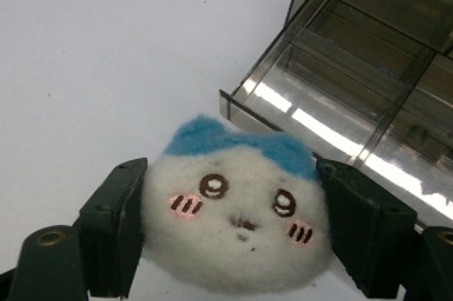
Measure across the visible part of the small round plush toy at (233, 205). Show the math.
Actual span: about 5.2 cm
Edges: (142, 205), (323, 205)
Apparent span = 323 - 142 = 181 px
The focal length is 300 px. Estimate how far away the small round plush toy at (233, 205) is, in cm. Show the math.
Distance = focal length * actual span / apparent span = 300 * 5.2 / 181 = 8.6 cm
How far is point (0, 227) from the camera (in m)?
0.194
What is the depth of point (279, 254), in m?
0.080
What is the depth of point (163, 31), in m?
0.239
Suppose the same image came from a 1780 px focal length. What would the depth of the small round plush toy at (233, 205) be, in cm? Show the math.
Distance = focal length * actual span / apparent span = 1780 * 5.2 / 181 = 51.1 cm
